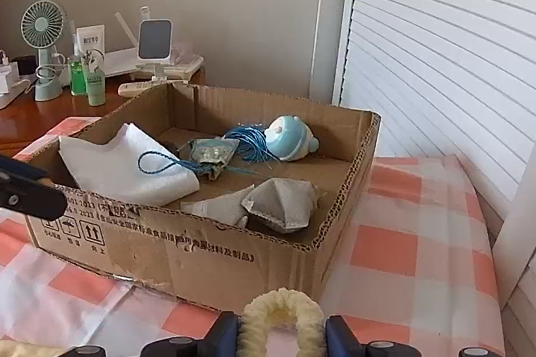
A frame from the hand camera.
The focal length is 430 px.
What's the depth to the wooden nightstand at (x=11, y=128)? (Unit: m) 0.665 meters.
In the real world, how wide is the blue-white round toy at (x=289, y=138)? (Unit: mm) 47 millimeters.
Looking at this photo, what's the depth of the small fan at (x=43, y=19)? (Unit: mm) 693 millimeters.
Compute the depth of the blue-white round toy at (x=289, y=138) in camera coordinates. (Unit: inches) 16.9 inches.
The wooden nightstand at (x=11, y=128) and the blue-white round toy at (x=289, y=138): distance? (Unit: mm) 574 millimeters.
